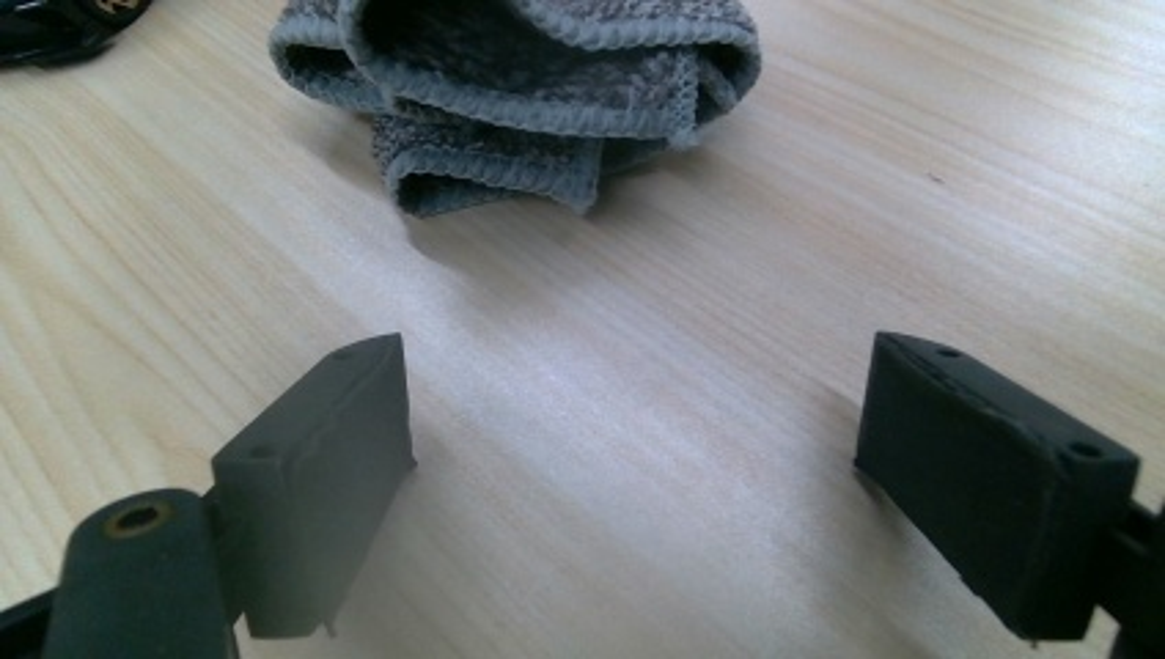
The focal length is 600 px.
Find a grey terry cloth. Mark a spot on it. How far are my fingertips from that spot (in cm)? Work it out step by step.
Where the fingertips would meet: at (628, 363), depth ≈ 11.2 cm
Grey terry cloth: at (528, 94), depth ≈ 10.0 cm
Ahead = object depth - fingertip depth = 10.0 - 11.2 = -1.2 cm
Right of the fingertips ≈ -1.8 cm
Down from the fingertips ≈ -4.6 cm
Straight-line distance = √(ahead² + right² + down²) = √((-1.2)² + (-1.8)² + (-4.6)²) = 5.1 cm
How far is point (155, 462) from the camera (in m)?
0.106
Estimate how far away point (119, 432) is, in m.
0.109
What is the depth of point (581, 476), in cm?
10.2
